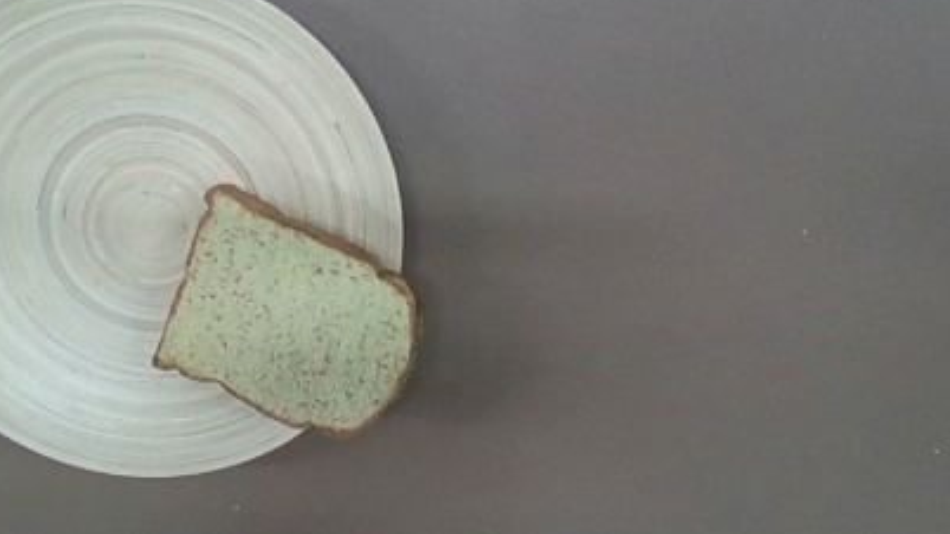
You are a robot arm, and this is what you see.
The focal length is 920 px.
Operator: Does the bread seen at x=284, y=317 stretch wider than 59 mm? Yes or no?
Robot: Yes.
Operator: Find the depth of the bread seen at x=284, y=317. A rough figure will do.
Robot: 517 mm.
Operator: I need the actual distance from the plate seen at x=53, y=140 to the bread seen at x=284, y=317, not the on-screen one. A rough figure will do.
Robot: 167 mm.
